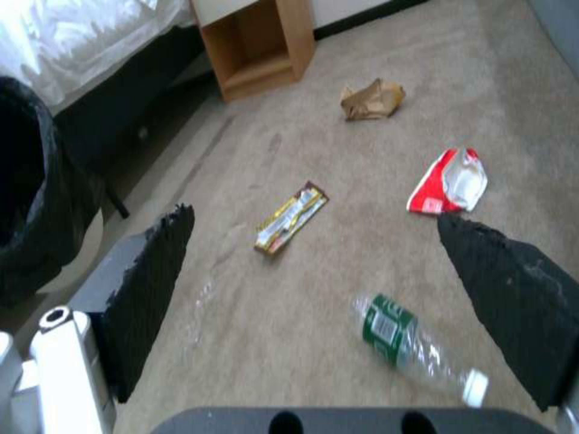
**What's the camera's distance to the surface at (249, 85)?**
around 136.4 cm

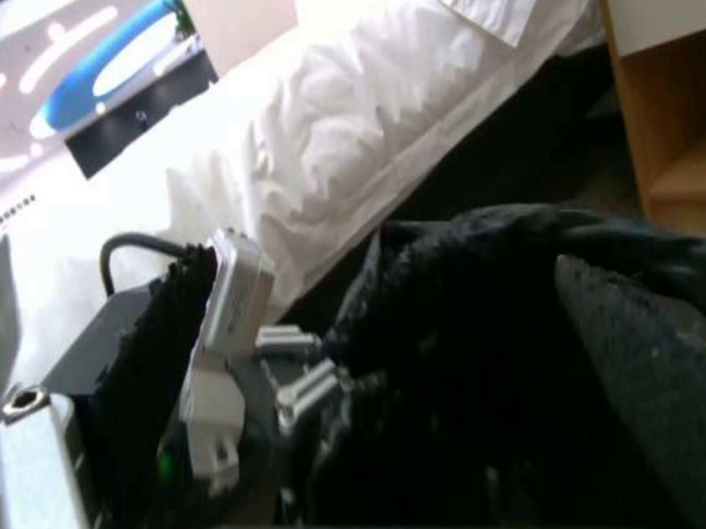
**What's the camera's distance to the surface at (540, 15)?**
around 65.0 cm

